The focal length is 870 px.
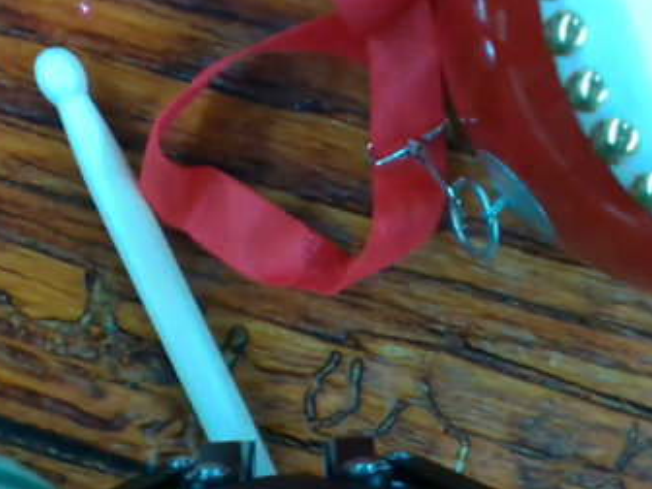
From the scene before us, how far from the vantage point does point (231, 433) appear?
28.5cm

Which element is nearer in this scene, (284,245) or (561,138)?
(561,138)

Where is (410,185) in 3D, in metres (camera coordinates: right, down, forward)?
(0.027, -0.019, 0.285)

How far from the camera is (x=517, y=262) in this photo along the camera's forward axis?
30.1 cm

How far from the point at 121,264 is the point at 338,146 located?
83 millimetres

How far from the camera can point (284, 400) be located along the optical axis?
0.973ft

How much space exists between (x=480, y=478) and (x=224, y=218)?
12.5 centimetres

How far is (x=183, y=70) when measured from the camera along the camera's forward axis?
0.289 m

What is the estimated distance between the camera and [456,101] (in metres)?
0.251

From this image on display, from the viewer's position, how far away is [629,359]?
0.306 metres

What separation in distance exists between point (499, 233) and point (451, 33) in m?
0.087

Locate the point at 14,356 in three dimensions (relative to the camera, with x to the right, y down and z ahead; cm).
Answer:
(-10.3, 3.7, 28.8)

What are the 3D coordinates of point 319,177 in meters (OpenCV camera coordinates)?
(-0.002, -0.023, 0.294)

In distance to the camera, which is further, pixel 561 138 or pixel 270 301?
pixel 270 301

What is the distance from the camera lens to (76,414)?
0.290m

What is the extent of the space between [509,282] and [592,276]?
1.13 inches

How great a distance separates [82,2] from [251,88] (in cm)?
6.2

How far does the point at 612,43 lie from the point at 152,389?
7.19 inches

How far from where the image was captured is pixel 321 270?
0.285 m

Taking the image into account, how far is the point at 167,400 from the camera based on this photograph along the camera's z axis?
29.3 centimetres

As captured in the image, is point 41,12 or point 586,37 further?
point 41,12
